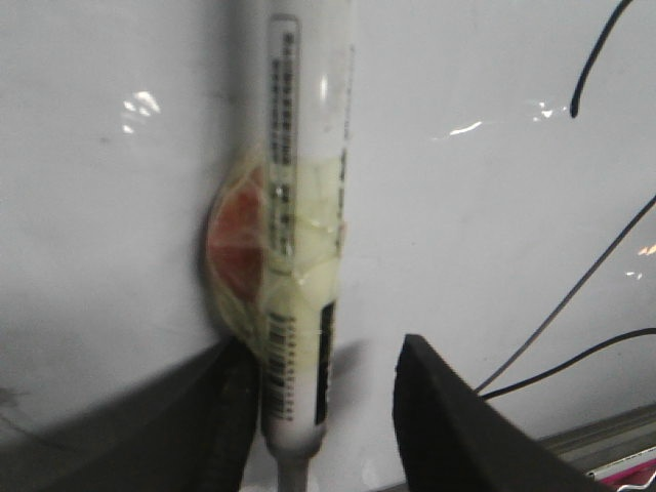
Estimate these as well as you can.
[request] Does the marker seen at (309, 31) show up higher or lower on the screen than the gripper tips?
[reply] higher
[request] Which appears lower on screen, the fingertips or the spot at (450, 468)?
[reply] the spot at (450, 468)
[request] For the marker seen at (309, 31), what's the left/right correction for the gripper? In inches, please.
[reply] 0.1 in to the left
